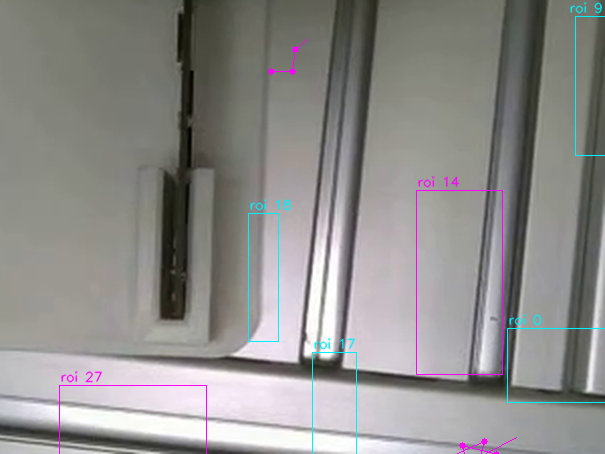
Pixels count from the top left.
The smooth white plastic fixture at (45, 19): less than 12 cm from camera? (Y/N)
N.
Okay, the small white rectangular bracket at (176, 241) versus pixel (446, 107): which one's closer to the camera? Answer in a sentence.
In the comparison between the small white rectangular bracket at (176, 241) and pixel (446, 107), the closer to the camera is the small white rectangular bracket at (176, 241).
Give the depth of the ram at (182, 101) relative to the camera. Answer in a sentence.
From the viewpoint of this photo, the ram at (182, 101) is 17.0 cm away.
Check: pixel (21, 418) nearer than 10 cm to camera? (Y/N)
N.
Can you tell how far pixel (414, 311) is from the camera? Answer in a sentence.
The distance from the camera to pixel (414, 311) is 18.5 cm.
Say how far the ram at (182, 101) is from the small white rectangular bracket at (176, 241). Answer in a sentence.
The estimated distance from the small white rectangular bracket at (176, 241) to the ram at (182, 101) is 3.4 cm.
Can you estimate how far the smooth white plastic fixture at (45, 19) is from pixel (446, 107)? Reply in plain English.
Straight-line distance, pixel (446, 107) to the smooth white plastic fixture at (45, 19): 9.3 cm.
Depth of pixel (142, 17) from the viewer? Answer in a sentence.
The image puts pixel (142, 17) at a depth of 17.6 cm.
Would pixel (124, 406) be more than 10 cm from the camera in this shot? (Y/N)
Y.
